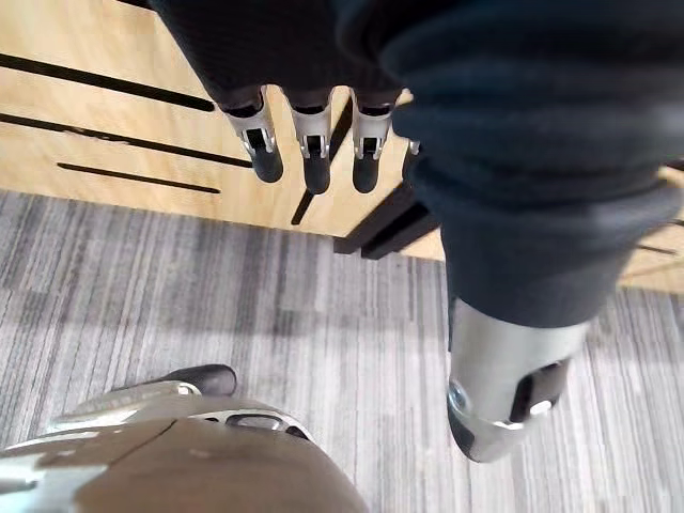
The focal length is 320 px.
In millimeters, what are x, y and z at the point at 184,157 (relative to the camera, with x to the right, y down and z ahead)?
(-194, -126, 377)

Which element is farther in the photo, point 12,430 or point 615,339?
point 615,339

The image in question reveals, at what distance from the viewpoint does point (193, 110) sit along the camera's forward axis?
0.983ft

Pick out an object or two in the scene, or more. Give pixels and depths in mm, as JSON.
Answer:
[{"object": "stand", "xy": [96, 128], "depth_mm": 327}, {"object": "floor", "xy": [213, 289], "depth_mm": 594}]

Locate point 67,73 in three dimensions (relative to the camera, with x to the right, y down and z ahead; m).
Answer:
(-0.232, -0.158, 0.263)

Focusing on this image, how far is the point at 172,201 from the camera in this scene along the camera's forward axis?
49.4cm

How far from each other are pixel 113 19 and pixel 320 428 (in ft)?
1.956

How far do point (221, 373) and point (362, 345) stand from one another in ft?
0.871

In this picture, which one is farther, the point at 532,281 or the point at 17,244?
the point at 17,244

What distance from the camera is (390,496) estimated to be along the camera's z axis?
1.940 feet

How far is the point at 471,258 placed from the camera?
0.248 ft

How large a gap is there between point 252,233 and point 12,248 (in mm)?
374

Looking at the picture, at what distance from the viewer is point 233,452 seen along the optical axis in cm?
18.7

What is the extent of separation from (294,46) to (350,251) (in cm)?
61.1

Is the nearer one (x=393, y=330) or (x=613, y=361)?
(x=393, y=330)

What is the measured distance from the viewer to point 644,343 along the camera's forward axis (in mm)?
900

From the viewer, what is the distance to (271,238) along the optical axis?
65.6 cm

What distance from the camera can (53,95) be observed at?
282 mm
